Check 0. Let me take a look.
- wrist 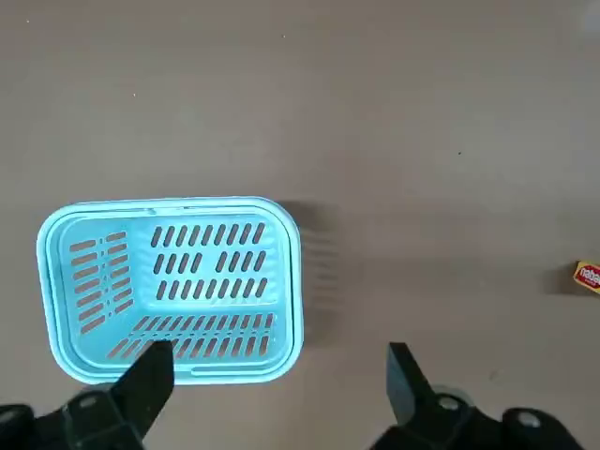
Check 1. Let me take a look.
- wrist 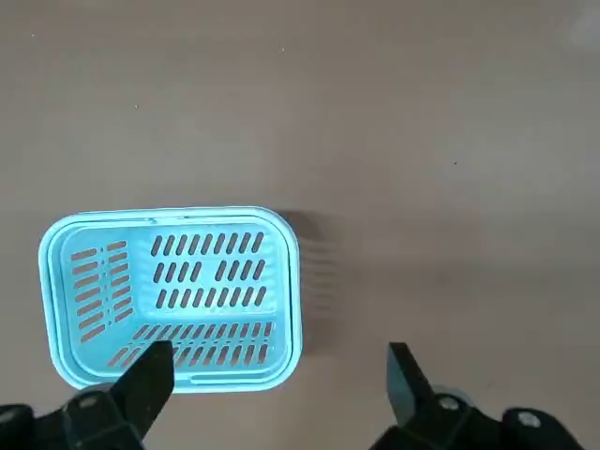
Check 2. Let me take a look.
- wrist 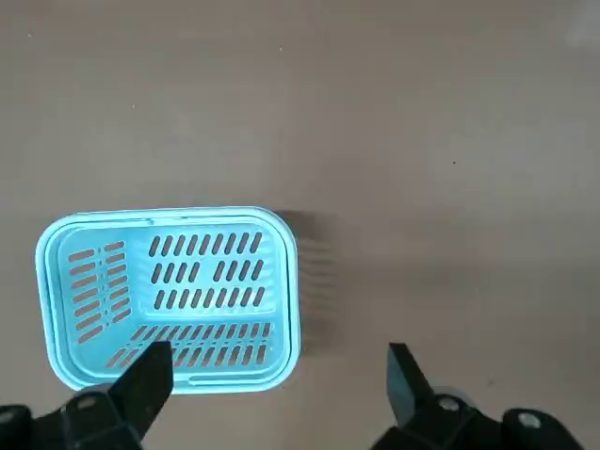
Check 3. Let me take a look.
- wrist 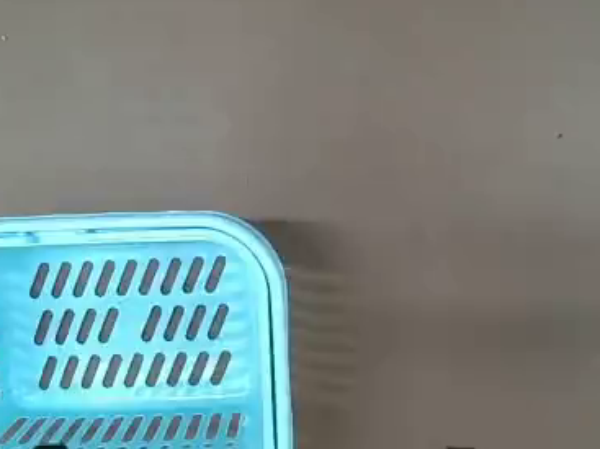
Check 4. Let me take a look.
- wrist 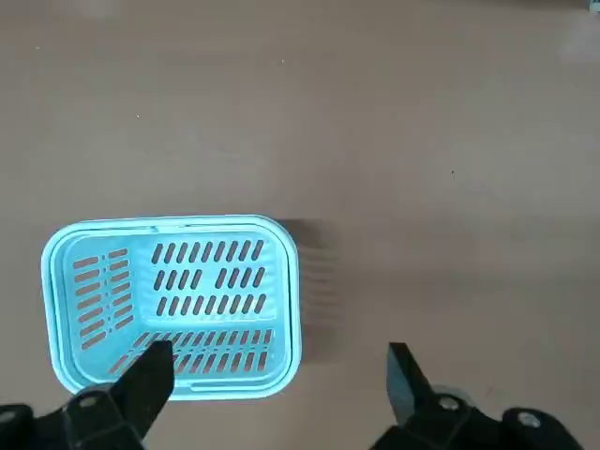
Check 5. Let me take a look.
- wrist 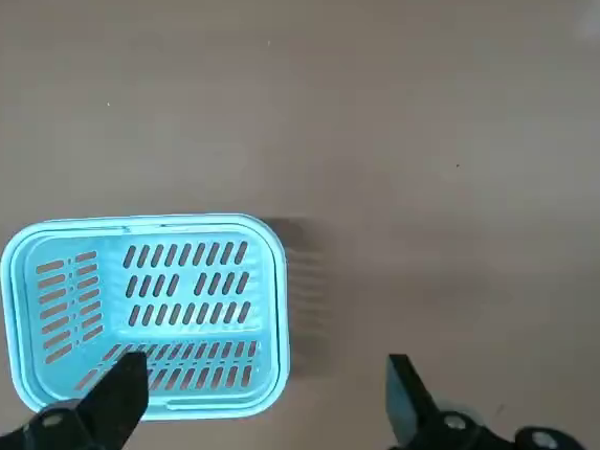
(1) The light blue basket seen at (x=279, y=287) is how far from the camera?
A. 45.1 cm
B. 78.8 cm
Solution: A. 45.1 cm
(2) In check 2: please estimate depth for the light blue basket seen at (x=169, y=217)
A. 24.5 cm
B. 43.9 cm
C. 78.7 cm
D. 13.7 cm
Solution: B. 43.9 cm
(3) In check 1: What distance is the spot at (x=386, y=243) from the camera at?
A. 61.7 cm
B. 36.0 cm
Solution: A. 61.7 cm
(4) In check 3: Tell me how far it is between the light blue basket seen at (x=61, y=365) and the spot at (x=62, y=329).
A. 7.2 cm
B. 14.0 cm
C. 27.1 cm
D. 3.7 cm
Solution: D. 3.7 cm
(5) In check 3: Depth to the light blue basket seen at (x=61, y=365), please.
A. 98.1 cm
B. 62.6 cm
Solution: B. 62.6 cm
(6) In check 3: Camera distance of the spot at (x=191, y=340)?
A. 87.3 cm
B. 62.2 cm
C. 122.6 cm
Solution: B. 62.2 cm
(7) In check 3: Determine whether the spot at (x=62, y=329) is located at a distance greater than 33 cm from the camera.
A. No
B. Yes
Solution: B. Yes
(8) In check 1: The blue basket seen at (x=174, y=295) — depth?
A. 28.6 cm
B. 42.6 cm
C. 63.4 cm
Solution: C. 63.4 cm
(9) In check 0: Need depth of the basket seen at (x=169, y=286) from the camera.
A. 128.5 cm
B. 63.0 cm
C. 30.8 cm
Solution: B. 63.0 cm
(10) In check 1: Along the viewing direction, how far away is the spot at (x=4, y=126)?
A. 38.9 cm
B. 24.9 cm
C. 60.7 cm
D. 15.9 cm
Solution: C. 60.7 cm
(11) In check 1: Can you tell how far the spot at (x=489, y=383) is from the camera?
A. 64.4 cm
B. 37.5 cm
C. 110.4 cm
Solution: A. 64.4 cm
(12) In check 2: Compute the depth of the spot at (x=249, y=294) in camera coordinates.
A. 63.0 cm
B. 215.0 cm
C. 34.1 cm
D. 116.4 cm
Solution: A. 63.0 cm
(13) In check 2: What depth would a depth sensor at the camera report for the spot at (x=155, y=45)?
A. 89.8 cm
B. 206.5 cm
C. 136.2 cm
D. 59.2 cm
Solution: D. 59.2 cm
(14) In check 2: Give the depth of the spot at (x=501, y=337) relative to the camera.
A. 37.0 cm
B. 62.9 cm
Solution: B. 62.9 cm
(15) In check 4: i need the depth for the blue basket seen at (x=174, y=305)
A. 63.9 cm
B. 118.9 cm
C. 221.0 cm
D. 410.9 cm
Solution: A. 63.9 cm
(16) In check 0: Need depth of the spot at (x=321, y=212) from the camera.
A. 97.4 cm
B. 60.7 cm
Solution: B. 60.7 cm
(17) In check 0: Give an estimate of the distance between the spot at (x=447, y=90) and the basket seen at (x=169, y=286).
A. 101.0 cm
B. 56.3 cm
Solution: B. 56.3 cm
